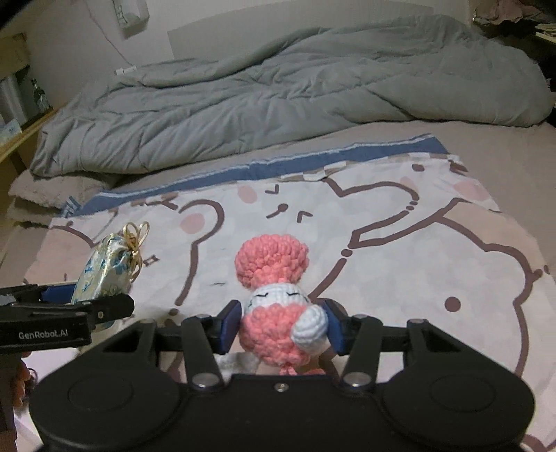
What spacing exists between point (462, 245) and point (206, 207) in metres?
0.390

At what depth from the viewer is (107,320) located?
0.148 metres

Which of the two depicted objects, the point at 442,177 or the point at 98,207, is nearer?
the point at 442,177

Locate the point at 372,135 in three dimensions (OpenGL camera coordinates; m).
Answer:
(0.201, 0.240, -0.530)

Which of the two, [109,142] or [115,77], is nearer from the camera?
[109,142]

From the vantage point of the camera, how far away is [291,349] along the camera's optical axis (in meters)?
0.120

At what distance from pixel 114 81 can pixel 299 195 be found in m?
0.847

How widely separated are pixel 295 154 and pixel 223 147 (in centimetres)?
19.2

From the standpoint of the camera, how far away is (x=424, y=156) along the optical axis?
1.295ft

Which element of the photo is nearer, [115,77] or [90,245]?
[90,245]

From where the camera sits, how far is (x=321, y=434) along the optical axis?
4.0cm

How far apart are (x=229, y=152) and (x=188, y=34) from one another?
2.344ft

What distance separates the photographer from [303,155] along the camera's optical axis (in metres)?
0.509

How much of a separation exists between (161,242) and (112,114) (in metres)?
0.560

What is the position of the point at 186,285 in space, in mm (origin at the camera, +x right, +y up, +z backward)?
(-129, -58, -324)

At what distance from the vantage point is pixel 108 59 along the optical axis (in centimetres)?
76.5

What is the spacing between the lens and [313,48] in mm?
685

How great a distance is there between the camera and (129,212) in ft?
1.504

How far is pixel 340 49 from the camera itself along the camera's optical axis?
0.660 metres

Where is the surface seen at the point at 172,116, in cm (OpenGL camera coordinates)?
(-29.5, 33.4, -58.8)

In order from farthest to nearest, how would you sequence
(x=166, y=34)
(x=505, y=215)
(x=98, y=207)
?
(x=166, y=34) → (x=98, y=207) → (x=505, y=215)

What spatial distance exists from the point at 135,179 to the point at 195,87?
0.350 m

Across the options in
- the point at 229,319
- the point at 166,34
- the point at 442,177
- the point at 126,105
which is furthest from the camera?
the point at 166,34
